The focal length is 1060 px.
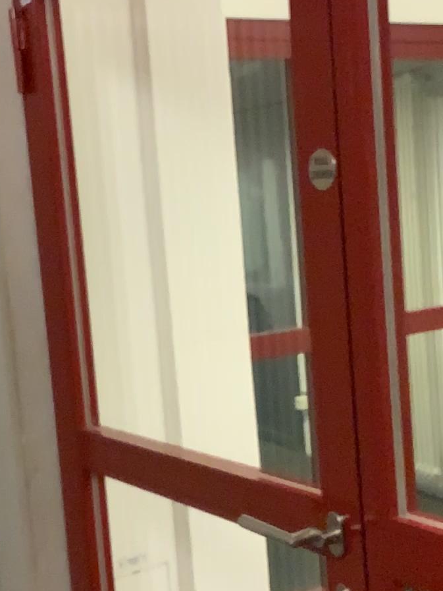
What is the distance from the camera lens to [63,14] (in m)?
2.61

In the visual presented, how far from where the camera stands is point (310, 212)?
153cm

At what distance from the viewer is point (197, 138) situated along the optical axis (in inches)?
110

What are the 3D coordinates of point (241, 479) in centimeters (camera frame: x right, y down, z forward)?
(3, 31, 176)

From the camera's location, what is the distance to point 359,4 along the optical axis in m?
1.47

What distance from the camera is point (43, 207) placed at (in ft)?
7.53

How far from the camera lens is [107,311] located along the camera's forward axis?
2.72 metres

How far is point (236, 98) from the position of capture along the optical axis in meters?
3.36

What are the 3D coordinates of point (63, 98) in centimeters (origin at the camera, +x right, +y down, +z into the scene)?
(-36, -45, 242)

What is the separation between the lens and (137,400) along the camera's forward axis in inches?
109

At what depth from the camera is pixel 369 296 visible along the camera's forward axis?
1.48m

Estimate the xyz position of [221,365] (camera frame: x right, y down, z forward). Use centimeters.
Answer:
(0, 19, 285)
